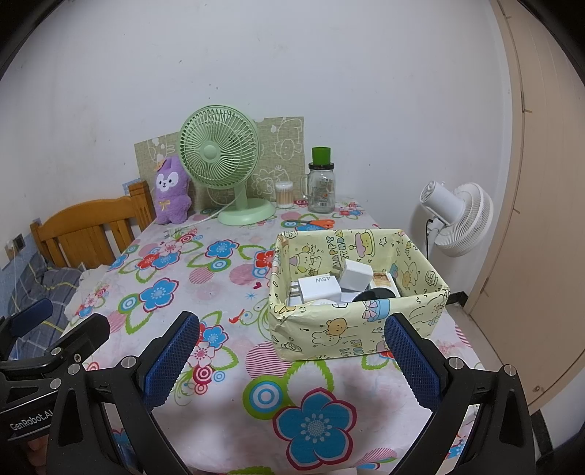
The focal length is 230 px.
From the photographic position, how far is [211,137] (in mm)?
443

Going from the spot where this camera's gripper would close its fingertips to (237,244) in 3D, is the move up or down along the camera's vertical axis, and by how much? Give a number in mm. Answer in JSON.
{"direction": "up", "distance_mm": 48}

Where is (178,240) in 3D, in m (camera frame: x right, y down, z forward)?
(-0.299, -0.027, 0.550)

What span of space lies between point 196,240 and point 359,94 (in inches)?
26.51

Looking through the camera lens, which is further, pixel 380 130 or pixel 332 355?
pixel 380 130

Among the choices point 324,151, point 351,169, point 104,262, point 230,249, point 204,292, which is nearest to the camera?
point 204,292

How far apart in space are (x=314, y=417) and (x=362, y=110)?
79.2 centimetres

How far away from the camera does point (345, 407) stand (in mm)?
193

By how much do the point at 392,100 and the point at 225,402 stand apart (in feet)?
2.930

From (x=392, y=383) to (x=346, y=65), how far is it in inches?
32.18

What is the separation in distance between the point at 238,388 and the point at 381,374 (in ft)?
0.554

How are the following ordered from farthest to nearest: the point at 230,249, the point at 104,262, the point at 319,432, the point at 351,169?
the point at 104,262 → the point at 351,169 → the point at 230,249 → the point at 319,432

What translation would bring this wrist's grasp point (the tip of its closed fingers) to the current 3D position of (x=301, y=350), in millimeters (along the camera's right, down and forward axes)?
(11, 70, 95)

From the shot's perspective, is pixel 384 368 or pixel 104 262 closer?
pixel 384 368

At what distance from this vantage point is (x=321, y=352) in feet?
0.750

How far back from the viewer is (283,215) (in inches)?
25.22

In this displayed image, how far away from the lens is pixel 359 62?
519 mm

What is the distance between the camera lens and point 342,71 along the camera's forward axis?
1.772ft

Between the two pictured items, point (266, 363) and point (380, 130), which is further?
point (380, 130)

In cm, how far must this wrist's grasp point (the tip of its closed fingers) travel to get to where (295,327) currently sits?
8.2

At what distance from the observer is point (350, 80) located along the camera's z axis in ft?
1.829

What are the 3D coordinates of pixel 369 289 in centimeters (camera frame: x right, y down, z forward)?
(11.2, 5.6, 30.2)

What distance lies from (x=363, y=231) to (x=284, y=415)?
26.9cm

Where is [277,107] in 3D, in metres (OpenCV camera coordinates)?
(-0.041, -0.443, 0.601)

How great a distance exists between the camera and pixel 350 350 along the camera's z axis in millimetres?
233

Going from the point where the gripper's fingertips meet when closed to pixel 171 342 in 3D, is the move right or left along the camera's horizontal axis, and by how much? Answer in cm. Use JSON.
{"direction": "left", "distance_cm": 5.0}

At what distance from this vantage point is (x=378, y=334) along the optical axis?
216mm
